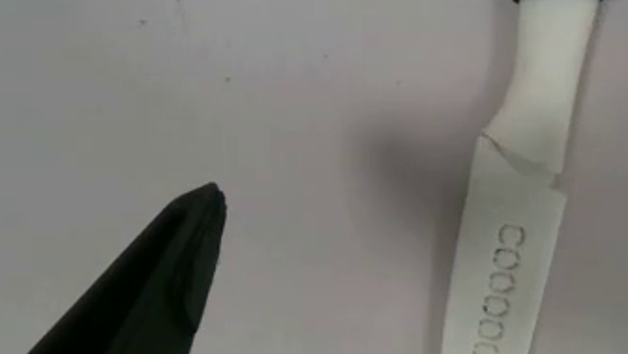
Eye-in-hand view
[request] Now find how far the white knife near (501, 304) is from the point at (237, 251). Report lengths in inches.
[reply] 3.0 in.
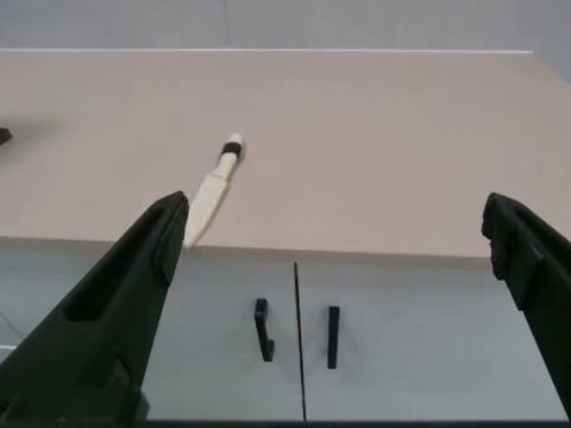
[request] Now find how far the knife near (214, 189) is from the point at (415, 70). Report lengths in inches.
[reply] 16.4 in.
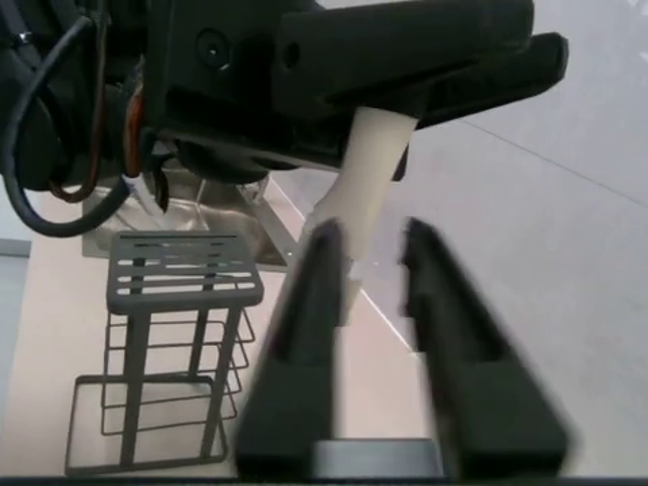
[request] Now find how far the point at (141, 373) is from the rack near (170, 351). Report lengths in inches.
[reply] 7.9 in.
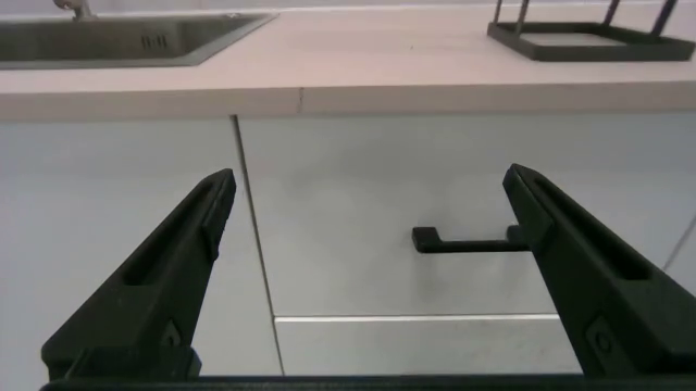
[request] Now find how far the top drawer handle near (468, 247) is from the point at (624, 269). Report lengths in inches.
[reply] 7.8 in.
